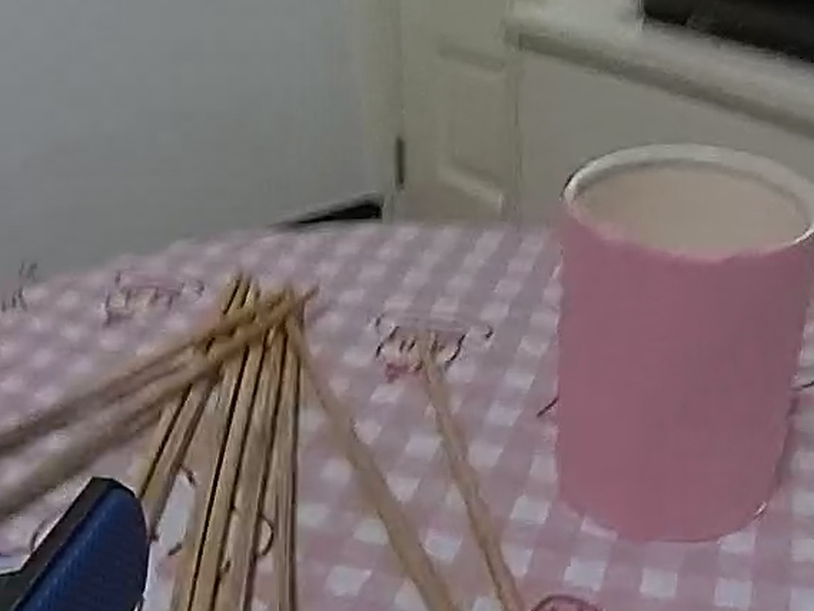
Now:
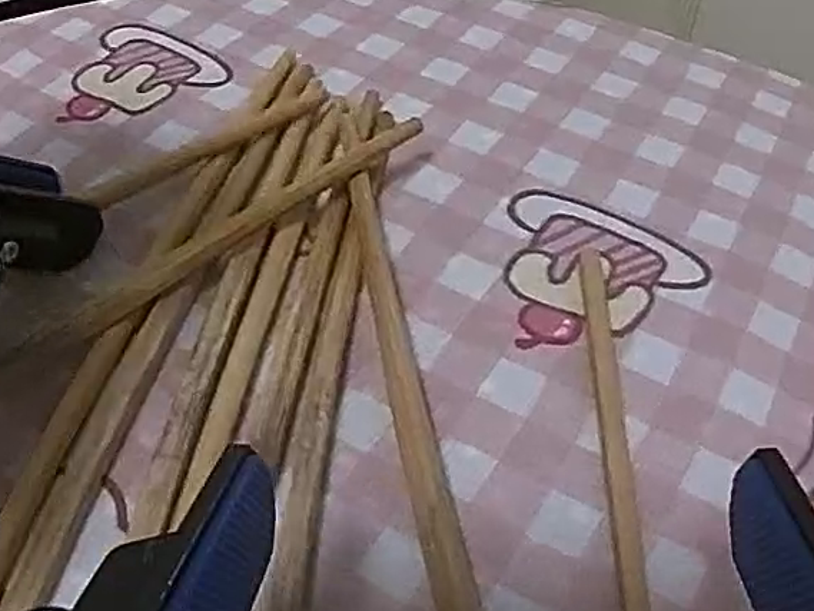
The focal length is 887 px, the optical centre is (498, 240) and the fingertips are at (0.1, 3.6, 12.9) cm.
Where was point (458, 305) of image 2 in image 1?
[352, 369]
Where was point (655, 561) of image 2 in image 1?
[473, 452]
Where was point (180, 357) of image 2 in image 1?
[210, 412]
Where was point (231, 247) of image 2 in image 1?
[224, 362]
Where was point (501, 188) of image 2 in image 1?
[369, 316]
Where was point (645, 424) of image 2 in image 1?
[460, 400]
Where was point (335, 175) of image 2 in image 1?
[275, 321]
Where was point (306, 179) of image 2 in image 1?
[259, 326]
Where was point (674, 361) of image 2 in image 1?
[474, 371]
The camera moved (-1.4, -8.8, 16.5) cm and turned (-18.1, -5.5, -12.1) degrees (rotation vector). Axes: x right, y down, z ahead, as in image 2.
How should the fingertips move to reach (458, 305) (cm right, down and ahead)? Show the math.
In image 1: (352, 369)
Lens distortion: small
Corrected for the turn = (352, 369) rotated by (18.1, 5.5, 12.1) degrees = (444, 64)
Disparity in y = 64 − 305 = -241 px
Pixels from centre = 64 − 240 = -176 px
Depth = (focal length × move down − pixels from centre × move ahead) ÷ disparity = (887 × (-8.8) − (-176) × 16.5) ÷ (-241) = (-7805.6 − (-2904)) ÷ (-241) = -4901.6 ÷ (-241) = 20.3 cm
Right of the camera = (x − centre x) × depth ÷ focal length = (458 − 498) × 20.3 ÷ 887 = -0.9 cm
Down from the camera = (y − centre y) × depth ÷ focal length = (305 − 240) × 20.3 ÷ 887 = 1.5 cm
From the fingertips = (right, down, depth) − fingertips = (-0.9, 1.5, 20.3) − (0.1, 3.6, 12.9) = (-1.0, -2.1, 7.4) cm
Would closing now pinch that exact spot? no
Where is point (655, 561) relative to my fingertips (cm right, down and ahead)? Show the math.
In image 1: (473, 452)
Lens distortion: significant, but it mostly cancels in the depth
Corrected for the turn = (473, 452) rotated by (18.1, 5.5, 12.1) degrees = (544, 169)
Disparity in y = 169 − 561 = -392 px
Pixels from centre = 169 − 240 = -71 px
Depth = (focal length × move down − pixels from centre × move ahead) ÷ disparity = (887 × (-8.8) − (-71) × 16.5) ÷ (-392) = (-7805.6 − (-1171.5)) ÷ (-392) = -6634.1 ÷ (-392) = 16.9 cm
Right of the camera ≈ 3.2 cm
Down from the camera ≈ 6.5 cm
From the fingertips = (right, down, depth) − fingertips = (3.2, 6.5, 16.9) − (0.1, 3.6, 12.9) = (3.1, 2.9, 4.0) cm
Would closing now pinch that exact spot? no
